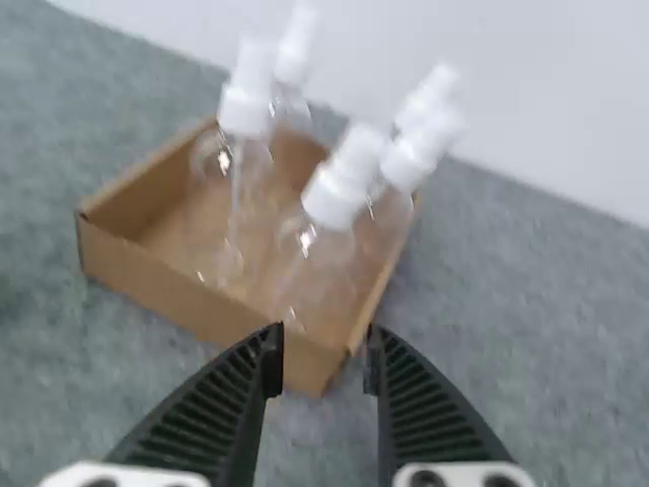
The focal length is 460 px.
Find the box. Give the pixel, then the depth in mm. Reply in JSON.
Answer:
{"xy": [183, 294], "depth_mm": 231}

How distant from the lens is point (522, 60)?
423 millimetres

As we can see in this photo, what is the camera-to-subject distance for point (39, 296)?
0.789ft

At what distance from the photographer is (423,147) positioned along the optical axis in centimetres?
21.2

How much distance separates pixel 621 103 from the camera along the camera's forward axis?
43.3 cm

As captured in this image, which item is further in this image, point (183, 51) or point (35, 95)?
point (183, 51)

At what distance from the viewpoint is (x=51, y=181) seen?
0.977 feet

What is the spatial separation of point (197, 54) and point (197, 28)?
25 millimetres

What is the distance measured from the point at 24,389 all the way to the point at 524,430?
0.273 m

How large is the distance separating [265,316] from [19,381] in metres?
0.116

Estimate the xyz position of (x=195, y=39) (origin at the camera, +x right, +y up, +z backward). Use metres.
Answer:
(-0.138, 0.205, -0.459)

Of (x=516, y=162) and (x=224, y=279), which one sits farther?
(x=516, y=162)

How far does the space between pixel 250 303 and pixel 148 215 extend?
8.4 cm

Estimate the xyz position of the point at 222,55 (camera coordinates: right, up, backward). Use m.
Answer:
(-0.112, 0.192, -0.465)

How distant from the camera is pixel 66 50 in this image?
40.9 cm

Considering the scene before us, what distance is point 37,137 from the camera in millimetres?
322

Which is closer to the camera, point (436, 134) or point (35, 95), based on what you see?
point (436, 134)

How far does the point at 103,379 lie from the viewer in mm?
222
